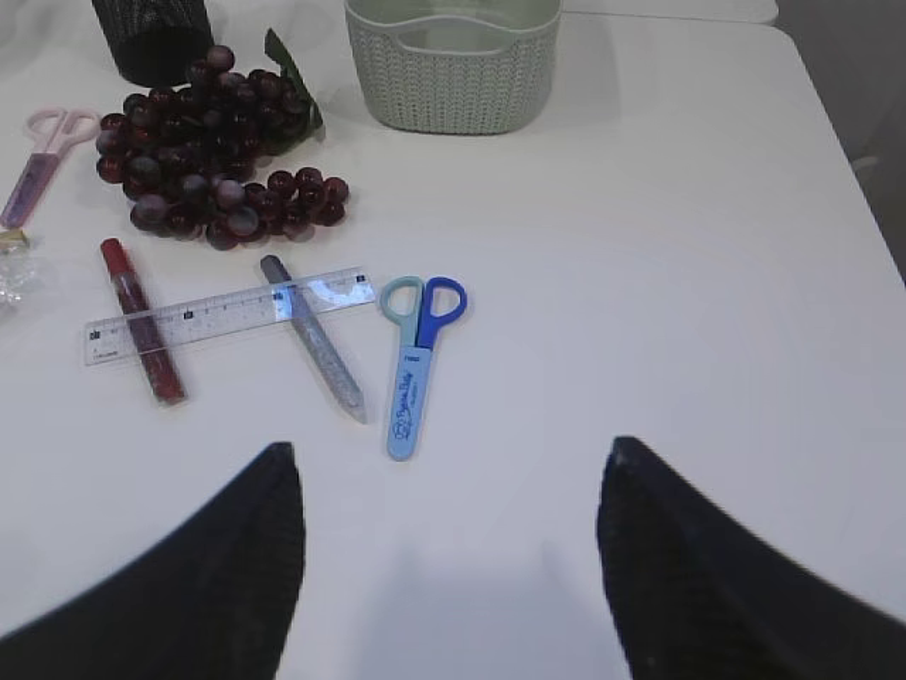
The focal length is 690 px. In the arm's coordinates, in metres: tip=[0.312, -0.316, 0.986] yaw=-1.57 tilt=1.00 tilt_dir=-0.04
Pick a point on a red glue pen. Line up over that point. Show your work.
Red glue pen: pixel (156, 357)
Spot straight below the gripper: (416, 647)
Error right in the image ≈ -0.143 m
Error up in the image ≈ 0.147 m
Image right, in the arm's axes = (cos(yaw), sin(yaw)) = (cos(-1.57), sin(-1.57)) = (0.001, -1.000)
Image up, in the arm's axes = (-sin(yaw), cos(yaw)) = (1.000, 0.001)
Move = error right × image right + error up × image up = -0.143 × (0.001, -1.000) + 0.147 × (1.000, 0.001) = (0.147, 0.143) m
Goal = tip + move = (0.312, -0.316) + (0.147, 0.143) = (0.459, -0.173) m
Length of the move = √(0.147² + 0.143²) = 0.205 m
Lined up to begin with (within 0.02 m)? 0.205 ≥ 0.02, so no
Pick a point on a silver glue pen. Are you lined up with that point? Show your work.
Silver glue pen: pixel (306, 325)
Spot straight below the gripper: (416, 647)
Error right in the image ≈ -0.065 m
Error up in the image ≈ 0.169 m
Image right, in the arm's axes = (cos(yaw), sin(yaw)) = (cos(-1.57), sin(-1.57)) = (0.001, -1.000)
Image up, in the arm's axes = (-sin(yaw), cos(yaw)) = (1.000, 0.001)
Move = error right × image right + error up × image up = -0.065 × (0.001, -1.000) + 0.169 × (1.000, 0.001) = (0.169, 0.065) m
Goal = tip + move = (0.312, -0.316) + (0.169, 0.065) = (0.481, -0.251) m
Length of the move = √(0.169² + 0.065²) = 0.181 m
Lined up (within 0.02 m)? 0.181 ≥ 0.02, so no
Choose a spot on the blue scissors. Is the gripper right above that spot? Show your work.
Blue scissors: pixel (419, 326)
Spot straight below the gripper: (416, 647)
Error right in the image ≈ 0.000 m
Error up in the image ≈ 0.172 m
Image right, in the arm's axes = (cos(yaw), sin(yaw)) = (cos(-1.57), sin(-1.57)) = (0.001, -1.000)
Image up, in the arm's axes = (-sin(yaw), cos(yaw)) = (1.000, 0.001)
Move = error right × image right + error up × image up = 0.000 × (0.001, -1.000) + 0.172 × (1.000, 0.001) = (0.172, 0.000) m
Goal = tip + move = (0.312, -0.316) + (0.172, 0.000) = (0.484, -0.316) m
Length of the move = √(0.172² + 0.000²) = 0.172 m
Lined up (within 0.02 m)? 0.172 ≥ 0.02, so no
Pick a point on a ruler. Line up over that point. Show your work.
Ruler: pixel (221, 315)
Spot straight below the gripper: (416, 647)
Error right in the image ≈ -0.113 m
Error up in the image ≈ 0.175 m
Image right, in the arm's axes = (cos(yaw), sin(yaw)) = (cos(-1.57), sin(-1.57)) = (0.001, -1.000)
Image up, in the arm's axes = (-sin(yaw), cos(yaw)) = (1.000, 0.001)
Move = error right × image right + error up × image up = -0.113 × (0.001, -1.000) + 0.175 × (1.000, 0.001) = (0.175, 0.113) m
Goal = tip + move = (0.312, -0.316) + (0.175, 0.113) = (0.487, -0.203) m
Length of the move = √(0.175² + 0.113²) = 0.208 m
Lined up to begin with (within 0.02 m)? 0.208 ≥ 0.02, so no
